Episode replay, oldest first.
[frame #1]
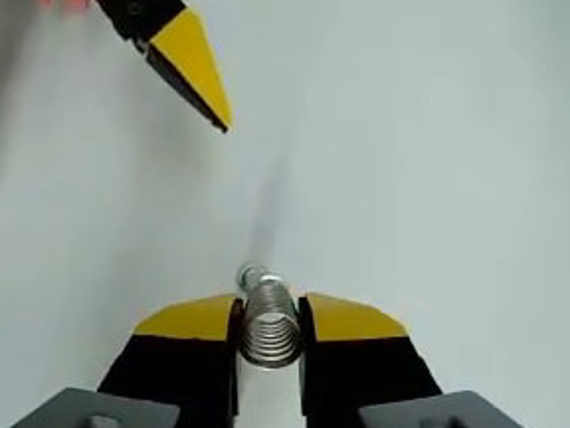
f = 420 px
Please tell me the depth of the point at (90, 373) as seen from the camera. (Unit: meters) 0.195 m.
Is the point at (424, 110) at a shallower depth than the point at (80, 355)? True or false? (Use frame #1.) False.
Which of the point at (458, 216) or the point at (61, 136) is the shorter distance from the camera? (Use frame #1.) The point at (61, 136).
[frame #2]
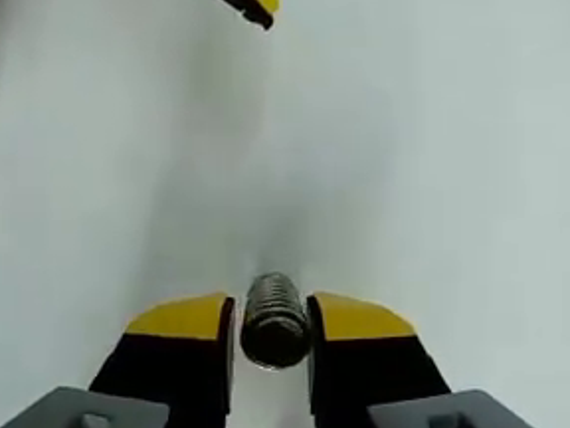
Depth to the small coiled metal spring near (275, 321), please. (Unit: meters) 0.098 m.
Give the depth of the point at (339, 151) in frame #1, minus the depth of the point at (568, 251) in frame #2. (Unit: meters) 0.085 m.
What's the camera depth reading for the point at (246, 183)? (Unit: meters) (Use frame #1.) 0.223 m.
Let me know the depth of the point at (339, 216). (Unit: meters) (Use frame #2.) 0.145 m.
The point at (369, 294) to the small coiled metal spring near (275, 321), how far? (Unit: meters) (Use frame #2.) 0.057 m.
